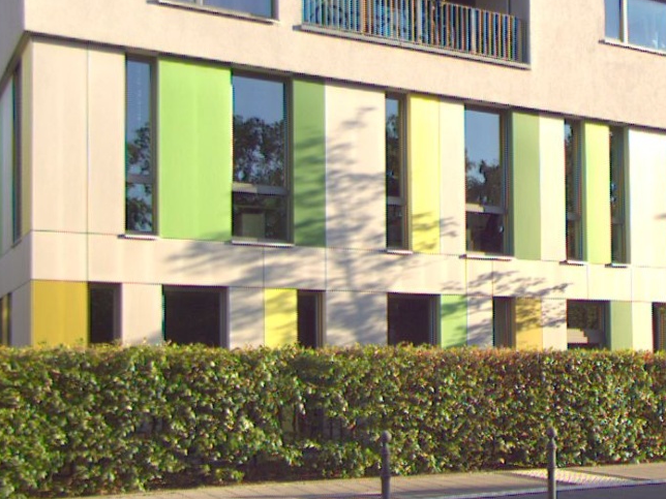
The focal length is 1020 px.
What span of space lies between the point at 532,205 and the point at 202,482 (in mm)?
10384

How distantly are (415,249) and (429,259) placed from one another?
13.6 inches

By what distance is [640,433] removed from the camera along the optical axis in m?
16.3

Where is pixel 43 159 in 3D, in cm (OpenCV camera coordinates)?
(-450, -133, 1708)

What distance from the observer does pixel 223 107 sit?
18.5 m

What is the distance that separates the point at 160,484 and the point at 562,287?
10.6 m

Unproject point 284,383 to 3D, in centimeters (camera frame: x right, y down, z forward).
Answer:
(-62, 176, 1388)

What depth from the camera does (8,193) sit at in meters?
19.0

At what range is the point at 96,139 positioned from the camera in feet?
57.2

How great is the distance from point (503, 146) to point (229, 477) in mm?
9987

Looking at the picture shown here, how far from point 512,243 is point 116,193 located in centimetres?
783

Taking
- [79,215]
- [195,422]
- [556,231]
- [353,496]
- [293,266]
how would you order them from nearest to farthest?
[353,496]
[195,422]
[79,215]
[293,266]
[556,231]

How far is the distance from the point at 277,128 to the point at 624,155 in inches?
313

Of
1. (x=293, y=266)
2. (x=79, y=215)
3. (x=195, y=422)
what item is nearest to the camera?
(x=195, y=422)

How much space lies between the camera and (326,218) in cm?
1894

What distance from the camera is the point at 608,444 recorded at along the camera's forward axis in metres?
16.0

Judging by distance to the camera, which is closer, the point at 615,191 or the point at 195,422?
the point at 195,422

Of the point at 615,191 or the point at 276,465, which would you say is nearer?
the point at 276,465

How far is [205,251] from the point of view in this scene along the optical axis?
58.9ft

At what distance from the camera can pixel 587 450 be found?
16412 mm

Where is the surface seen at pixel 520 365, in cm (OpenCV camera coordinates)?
(295, 174, 1571)

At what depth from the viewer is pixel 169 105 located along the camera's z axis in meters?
18.0

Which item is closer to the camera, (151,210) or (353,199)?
(151,210)
